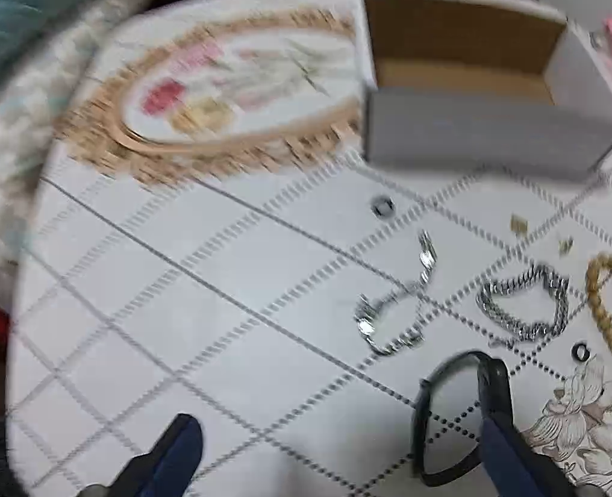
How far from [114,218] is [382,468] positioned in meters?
0.246

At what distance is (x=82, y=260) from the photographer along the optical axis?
0.789 ft

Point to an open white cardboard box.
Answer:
[482, 102]

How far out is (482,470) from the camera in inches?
6.34

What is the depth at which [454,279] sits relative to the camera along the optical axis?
206mm

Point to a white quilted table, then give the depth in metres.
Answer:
[193, 325], 0.212 metres

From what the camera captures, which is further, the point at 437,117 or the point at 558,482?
the point at 437,117

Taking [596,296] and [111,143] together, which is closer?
[596,296]

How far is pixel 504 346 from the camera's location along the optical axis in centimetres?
18.7

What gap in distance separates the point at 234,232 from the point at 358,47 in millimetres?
136

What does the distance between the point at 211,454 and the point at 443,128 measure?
0.764 ft

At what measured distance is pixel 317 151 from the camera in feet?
0.819

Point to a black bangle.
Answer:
(449, 421)

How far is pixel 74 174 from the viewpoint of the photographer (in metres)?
0.275

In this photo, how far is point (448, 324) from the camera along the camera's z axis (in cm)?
19.6

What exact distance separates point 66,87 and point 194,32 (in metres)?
0.172

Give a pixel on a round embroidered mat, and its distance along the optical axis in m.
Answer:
(229, 96), 0.282 m

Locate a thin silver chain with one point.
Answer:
(397, 307)

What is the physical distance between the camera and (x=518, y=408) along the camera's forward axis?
0.564 feet

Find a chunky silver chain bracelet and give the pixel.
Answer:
(524, 304)

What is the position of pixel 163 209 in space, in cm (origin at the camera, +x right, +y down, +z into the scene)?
(-10.0, -3.0, 24.6)

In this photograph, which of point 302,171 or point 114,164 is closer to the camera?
point 302,171

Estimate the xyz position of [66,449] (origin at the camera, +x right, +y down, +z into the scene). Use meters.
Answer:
(-0.172, 0.127, 0.189)
